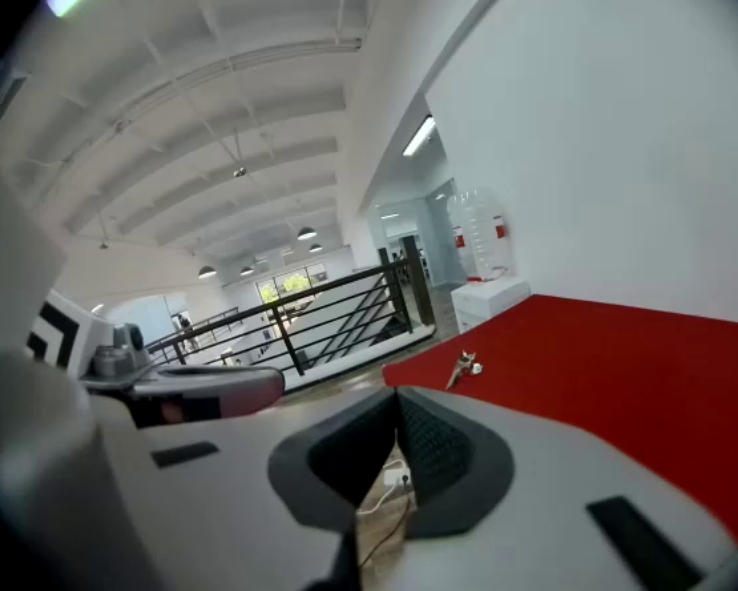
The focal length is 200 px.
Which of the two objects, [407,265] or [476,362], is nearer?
[476,362]

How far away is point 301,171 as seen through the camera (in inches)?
171.60

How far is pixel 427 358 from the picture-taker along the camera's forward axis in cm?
65.7

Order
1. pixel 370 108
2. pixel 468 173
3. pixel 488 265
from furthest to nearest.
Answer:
pixel 370 108
pixel 468 173
pixel 488 265

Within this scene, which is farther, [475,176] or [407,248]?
[407,248]

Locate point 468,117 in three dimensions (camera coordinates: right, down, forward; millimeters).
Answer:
(497, -934, 755)

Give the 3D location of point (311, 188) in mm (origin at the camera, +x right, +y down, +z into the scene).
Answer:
(-1580, -2840, 4955)

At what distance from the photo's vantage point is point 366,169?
2527 mm

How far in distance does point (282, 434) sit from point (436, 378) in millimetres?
565

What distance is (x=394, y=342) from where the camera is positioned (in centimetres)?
254.4

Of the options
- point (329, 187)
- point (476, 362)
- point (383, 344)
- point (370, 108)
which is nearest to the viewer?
point (476, 362)

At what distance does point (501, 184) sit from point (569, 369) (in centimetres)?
84.9

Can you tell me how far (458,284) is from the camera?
4633 millimetres

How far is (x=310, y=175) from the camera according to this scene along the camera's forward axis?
15.419 feet

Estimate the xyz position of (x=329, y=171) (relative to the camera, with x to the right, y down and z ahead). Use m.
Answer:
(-1.121, -3.278, 4.814)

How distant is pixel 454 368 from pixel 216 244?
23.377ft

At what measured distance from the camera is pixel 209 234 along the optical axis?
17.188 feet

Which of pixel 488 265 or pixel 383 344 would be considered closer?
pixel 488 265

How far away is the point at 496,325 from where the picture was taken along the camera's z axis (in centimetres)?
68.1

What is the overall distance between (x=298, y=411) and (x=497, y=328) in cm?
77.9

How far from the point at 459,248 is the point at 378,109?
5.886ft

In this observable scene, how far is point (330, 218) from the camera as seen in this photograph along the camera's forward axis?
5618mm

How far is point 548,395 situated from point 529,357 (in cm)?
15.7
